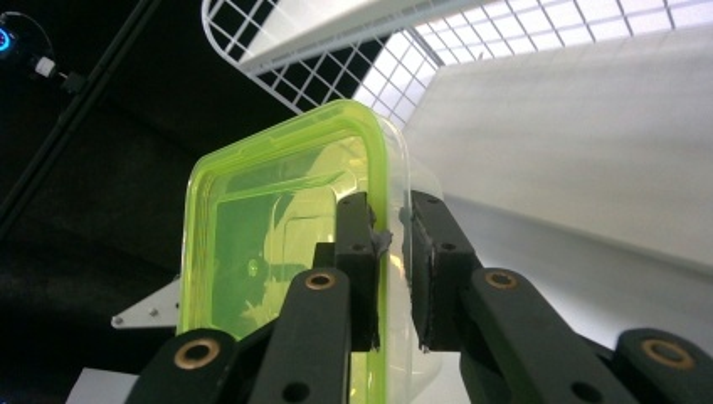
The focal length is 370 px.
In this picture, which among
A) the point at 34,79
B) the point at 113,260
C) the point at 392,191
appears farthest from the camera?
the point at 113,260

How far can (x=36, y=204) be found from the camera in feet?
3.152

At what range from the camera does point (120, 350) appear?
3.736ft

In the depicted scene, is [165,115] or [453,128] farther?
[165,115]

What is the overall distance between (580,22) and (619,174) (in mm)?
140

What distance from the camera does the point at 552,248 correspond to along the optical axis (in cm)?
24.8

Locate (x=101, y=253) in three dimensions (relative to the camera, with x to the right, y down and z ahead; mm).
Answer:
(-745, 152, 1065)

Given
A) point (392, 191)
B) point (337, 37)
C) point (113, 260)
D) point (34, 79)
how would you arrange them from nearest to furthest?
point (392, 191) < point (337, 37) < point (34, 79) < point (113, 260)

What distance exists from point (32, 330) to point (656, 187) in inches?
54.88

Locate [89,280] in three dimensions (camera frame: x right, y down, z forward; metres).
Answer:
(-0.779, 0.231, 1.063)

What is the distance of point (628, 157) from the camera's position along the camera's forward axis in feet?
0.738

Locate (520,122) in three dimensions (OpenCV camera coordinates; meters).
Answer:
(0.136, -0.066, 0.302)

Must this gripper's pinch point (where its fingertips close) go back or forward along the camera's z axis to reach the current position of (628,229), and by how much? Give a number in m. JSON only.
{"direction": "forward", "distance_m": 0.094}

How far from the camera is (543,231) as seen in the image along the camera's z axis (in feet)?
0.848

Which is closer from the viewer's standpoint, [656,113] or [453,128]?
[656,113]

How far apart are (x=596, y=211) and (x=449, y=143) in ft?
0.508

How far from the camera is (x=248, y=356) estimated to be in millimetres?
62

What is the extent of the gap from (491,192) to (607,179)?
80mm

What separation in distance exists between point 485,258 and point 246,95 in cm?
107.6

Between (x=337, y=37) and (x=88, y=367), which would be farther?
(x=88, y=367)

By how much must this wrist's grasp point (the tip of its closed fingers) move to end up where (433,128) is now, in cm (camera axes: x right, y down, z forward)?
(7.2, -8.3, 27.2)

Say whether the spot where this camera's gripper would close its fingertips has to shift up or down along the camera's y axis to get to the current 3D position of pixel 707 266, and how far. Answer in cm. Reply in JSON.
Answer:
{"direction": "down", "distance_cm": 2.5}

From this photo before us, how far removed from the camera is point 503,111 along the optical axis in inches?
12.68

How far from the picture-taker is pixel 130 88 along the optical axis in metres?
1.009

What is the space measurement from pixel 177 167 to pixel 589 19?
1125 millimetres

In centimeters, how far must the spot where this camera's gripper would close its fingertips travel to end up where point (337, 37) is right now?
10.1

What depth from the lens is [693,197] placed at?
0.191 metres
